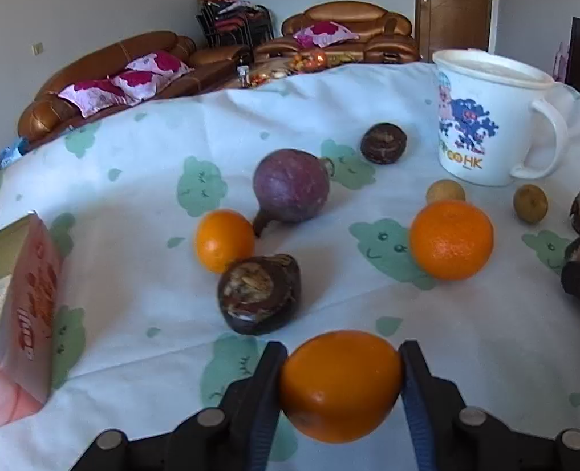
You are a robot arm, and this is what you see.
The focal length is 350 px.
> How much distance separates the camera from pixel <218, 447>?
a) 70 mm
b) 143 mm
a) 70 mm
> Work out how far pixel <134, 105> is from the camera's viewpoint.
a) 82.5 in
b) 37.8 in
a) 82.5 in
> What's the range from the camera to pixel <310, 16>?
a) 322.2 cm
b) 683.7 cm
a) 322.2 cm
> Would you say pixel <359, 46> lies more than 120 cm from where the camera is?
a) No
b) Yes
b) Yes
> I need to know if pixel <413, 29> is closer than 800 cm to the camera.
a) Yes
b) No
a) Yes
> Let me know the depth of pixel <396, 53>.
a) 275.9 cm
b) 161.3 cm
a) 275.9 cm
